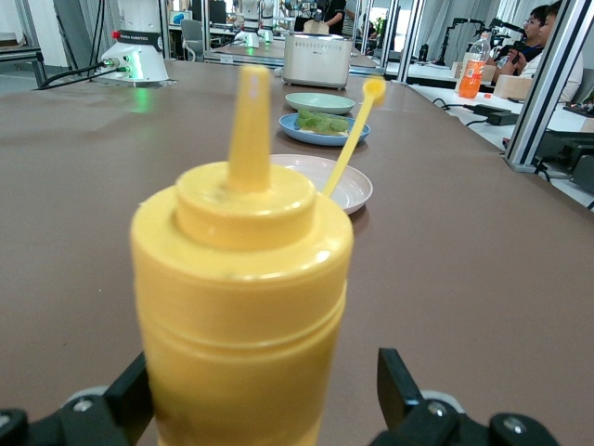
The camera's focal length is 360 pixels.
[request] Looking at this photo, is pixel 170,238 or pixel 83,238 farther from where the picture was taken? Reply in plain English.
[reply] That's pixel 83,238.
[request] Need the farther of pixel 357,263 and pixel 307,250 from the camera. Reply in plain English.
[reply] pixel 357,263
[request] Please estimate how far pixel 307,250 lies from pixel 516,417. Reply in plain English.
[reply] Around 0.073 meters, point to point.
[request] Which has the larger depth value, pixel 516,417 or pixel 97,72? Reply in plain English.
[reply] It would be pixel 97,72.
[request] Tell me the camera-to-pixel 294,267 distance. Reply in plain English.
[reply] Somewhere near 0.091 meters.
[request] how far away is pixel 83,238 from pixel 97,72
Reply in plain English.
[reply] That's roughly 0.968 meters.
